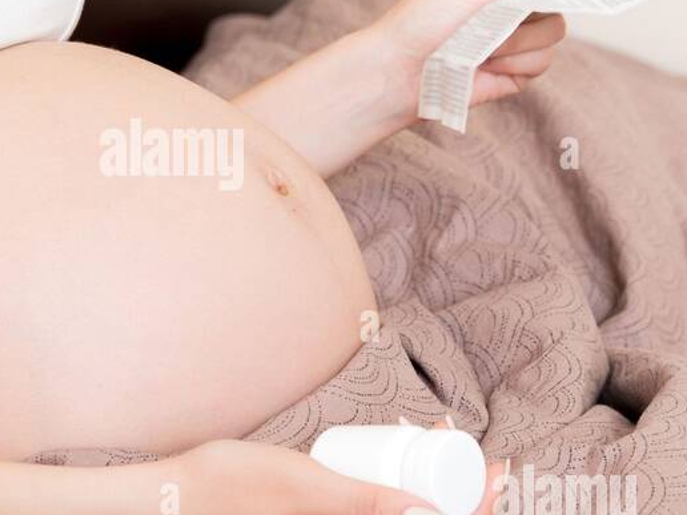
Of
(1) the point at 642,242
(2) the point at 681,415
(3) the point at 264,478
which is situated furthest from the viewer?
(1) the point at 642,242

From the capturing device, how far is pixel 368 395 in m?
1.01

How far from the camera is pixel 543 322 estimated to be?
3.62 feet

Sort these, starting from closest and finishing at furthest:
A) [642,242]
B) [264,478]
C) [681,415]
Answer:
1. [264,478]
2. [681,415]
3. [642,242]

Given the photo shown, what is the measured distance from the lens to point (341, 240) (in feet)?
3.73

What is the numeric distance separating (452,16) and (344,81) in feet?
0.31

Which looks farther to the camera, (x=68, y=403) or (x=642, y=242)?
(x=642, y=242)

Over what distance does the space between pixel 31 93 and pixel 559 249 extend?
45cm

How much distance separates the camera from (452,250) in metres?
1.25

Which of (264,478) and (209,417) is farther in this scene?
(209,417)

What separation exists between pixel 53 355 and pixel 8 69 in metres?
0.21

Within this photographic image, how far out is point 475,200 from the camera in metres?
1.28

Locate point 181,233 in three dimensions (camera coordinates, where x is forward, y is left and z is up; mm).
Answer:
(1017, 97, 14)

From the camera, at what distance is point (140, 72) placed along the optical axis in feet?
3.64

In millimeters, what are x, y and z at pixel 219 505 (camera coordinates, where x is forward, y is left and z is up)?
(844, 62, -122)

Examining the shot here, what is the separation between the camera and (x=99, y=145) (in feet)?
3.39

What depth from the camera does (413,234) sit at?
1296mm

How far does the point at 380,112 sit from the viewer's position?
1.30m

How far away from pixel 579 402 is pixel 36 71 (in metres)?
0.39

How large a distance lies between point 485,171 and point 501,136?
0.09m

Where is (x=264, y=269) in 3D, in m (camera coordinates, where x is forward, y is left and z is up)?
(1.04, 0.05, -0.01)

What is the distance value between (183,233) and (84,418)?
0.43 ft
